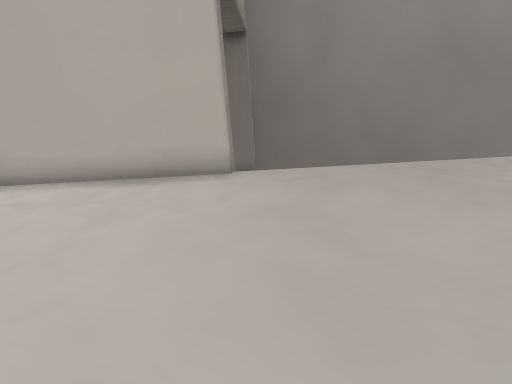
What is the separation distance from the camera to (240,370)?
0.425 feet

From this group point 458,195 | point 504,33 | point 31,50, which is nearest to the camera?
point 458,195

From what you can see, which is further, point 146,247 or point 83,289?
point 146,247

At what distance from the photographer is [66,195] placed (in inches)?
15.50

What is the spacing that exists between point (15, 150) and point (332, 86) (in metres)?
1.03

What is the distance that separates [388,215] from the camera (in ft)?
0.89

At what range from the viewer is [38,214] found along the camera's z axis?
33.2 centimetres

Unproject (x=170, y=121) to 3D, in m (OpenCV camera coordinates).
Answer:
(-0.119, -0.098, 0.424)

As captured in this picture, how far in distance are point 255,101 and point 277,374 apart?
115.7cm

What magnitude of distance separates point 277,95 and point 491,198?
0.99 meters

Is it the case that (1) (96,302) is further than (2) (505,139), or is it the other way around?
(2) (505,139)

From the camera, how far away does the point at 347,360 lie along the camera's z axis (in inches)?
5.14

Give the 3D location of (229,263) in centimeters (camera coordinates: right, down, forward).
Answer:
(-1.8, 5.0, 21.1)

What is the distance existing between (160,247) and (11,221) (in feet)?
0.64

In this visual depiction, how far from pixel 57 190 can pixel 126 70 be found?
0.621ft

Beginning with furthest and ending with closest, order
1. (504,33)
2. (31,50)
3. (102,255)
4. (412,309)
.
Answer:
(504,33)
(31,50)
(102,255)
(412,309)

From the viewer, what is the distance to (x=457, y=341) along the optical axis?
0.447ft

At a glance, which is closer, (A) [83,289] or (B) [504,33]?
(A) [83,289]

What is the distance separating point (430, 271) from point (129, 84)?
406 mm

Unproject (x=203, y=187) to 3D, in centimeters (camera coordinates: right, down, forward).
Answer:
(-6.7, -0.6, 38.8)

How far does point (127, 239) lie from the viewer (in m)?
0.26

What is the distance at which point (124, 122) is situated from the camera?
42.7cm

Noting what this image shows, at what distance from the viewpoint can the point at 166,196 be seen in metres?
0.36
